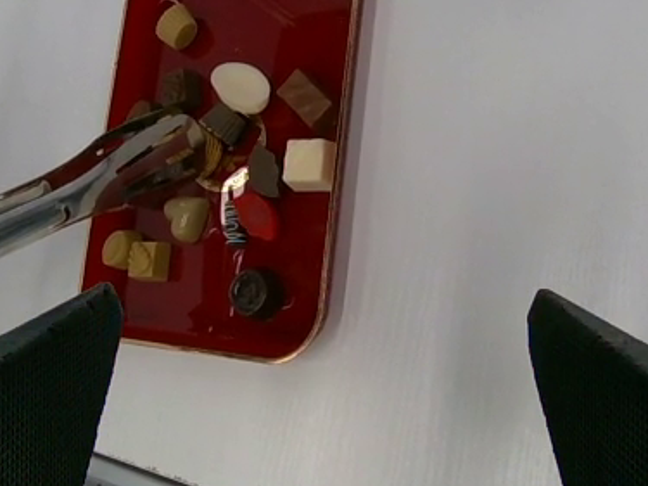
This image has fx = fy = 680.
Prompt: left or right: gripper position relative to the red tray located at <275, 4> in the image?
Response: right

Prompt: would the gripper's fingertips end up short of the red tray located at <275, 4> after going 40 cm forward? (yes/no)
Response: No.

